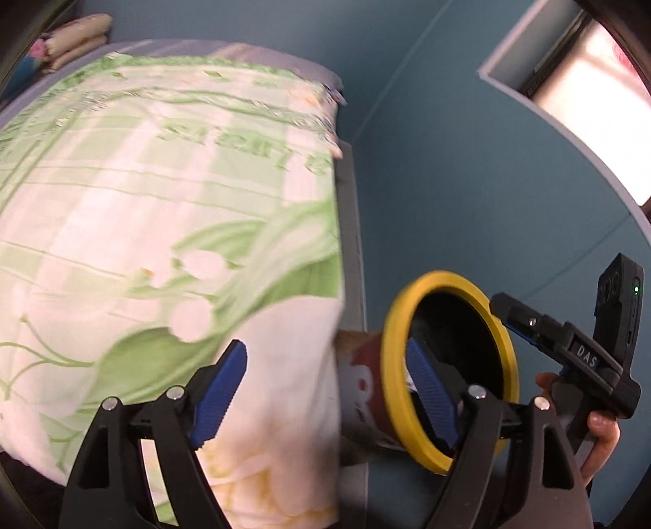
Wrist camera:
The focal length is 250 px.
**Question:** Tell me how far into the scene point (138, 231) sits, measured from the camera. No need to be exact.
**Answer:** About 10 inches.

**Question:** Am I right that point (140, 283) is closer to the camera than point (330, 139), or not?
**Answer:** Yep.

**Question:** How much distance separates the camera from point (245, 262)? No need to be exact.
**Answer:** About 11 inches.

**Question:** Along the viewing direction, how far away is point (470, 97)? No need to be exact.
**Answer:** About 22 inches.

**Question:** Distance of point (215, 289) from the lens? No need to be exact.
**Answer:** About 10 inches.

